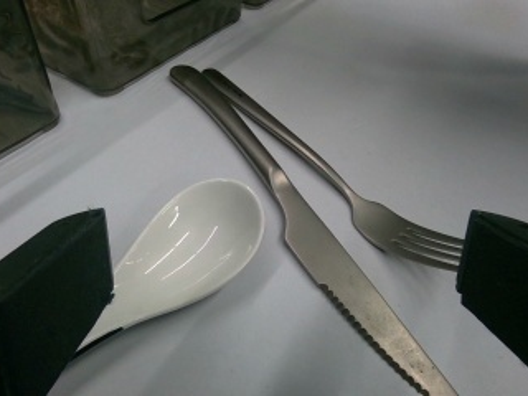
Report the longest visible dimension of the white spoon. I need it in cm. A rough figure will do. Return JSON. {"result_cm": 8}
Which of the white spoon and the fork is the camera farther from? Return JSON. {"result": "fork"}
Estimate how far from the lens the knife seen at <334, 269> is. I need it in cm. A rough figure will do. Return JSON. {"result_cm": 15}
